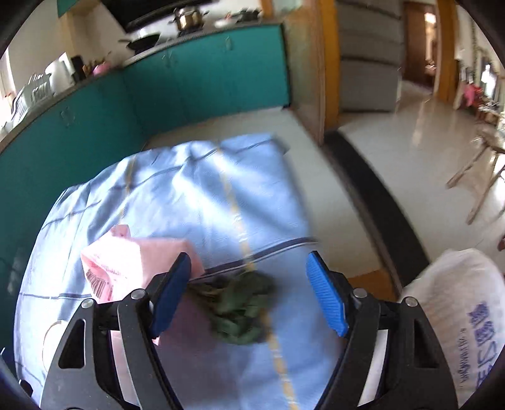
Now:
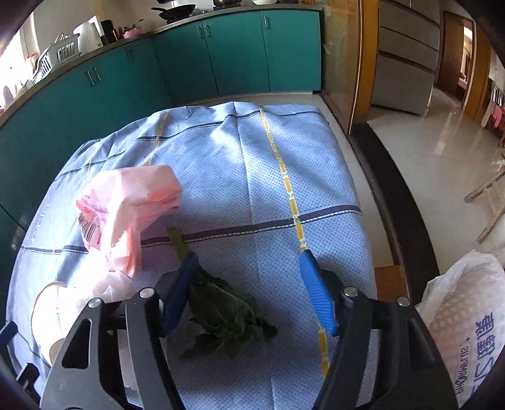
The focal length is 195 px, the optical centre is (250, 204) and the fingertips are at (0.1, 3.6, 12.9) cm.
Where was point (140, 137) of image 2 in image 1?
[112, 187]
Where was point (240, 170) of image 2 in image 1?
[198, 215]
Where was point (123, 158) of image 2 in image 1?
[99, 209]
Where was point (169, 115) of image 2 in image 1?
[136, 161]
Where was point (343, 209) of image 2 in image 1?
[292, 244]
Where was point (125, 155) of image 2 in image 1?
[101, 205]
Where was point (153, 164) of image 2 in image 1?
[125, 214]
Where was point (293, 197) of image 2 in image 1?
[245, 237]
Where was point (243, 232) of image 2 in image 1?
[201, 276]
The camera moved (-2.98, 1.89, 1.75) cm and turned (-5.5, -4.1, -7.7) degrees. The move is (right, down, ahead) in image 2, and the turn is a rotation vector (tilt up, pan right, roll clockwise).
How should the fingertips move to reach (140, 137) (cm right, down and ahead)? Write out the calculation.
Match in image 1: (112, 187)
Lens distortion: too large to triangulate
Depth by eye ≈ 23.5 cm
Right of the camera ≈ -15.7 cm
Down from the camera ≈ -9.6 cm
From the fingertips = (right, down, depth) − fingertips = (-15.7, -9.6, 23.5) − (0.1, 3.6, 12.9) = (-15.8, -13.2, 10.6) cm
Would the fingertips close on that exact spot? no
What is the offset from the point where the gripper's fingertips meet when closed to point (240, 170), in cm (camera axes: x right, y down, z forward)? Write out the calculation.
Match in image 1: (198, 215)
Lens distortion: small
With the camera's turn undone = (198, 215) rotated by (5.5, 4.1, 7.7) degrees = (213, 190)
Shift in x = 213 − 240 = -27 px
Pixels from centre = 213 − 250 = -37 px
Depth = (focal length × move right − pixels from centre × move ahead) ÷ shift = (195 × (-2.98) − (-37) × 1.75) ÷ (-27) = (-581.1 − (-64.75)) ÷ (-27) = -516.35 ÷ (-27) = 19.1 cm
Right of the camera = (x − centre x) × depth ÷ focal length = (240 − 250) × 19.1 ÷ 195 = -1.0 cm
Down from the camera = (y − centre y) × depth ÷ focal length = (170 − 204) × 19.1 ÷ 195 = -3.3 cm
From the fingertips = (right, down, depth) − fingertips = (-1.0, -3.3, 19.1) − (0.1, 3.6, 12.9) = (-1.1, -6.9, 6.2) cm
Would the fingertips close on that exact spot? no
